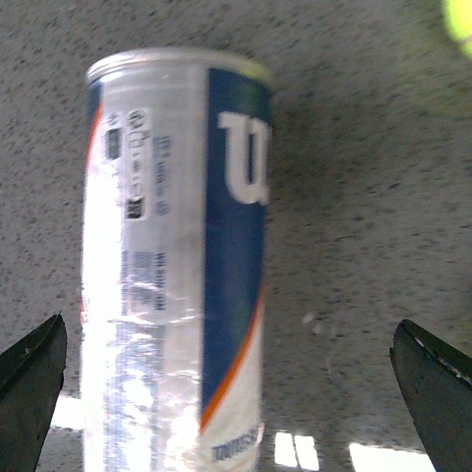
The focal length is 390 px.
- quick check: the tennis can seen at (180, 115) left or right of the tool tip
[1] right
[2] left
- [2] left
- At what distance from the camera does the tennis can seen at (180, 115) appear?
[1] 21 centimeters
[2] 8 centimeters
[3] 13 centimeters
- [3] 13 centimeters
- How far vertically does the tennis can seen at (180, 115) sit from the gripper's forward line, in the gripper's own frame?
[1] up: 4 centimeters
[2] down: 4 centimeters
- [1] up: 4 centimeters
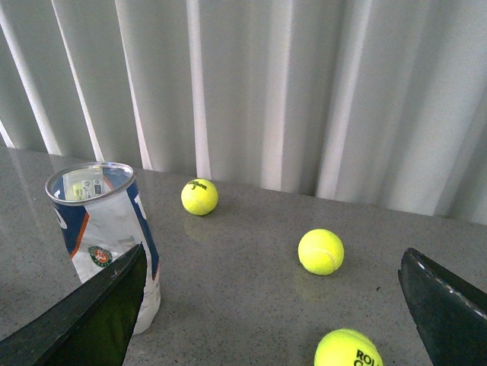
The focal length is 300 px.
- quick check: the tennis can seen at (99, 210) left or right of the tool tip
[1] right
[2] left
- [2] left
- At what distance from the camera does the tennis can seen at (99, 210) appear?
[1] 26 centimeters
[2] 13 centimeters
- [1] 26 centimeters
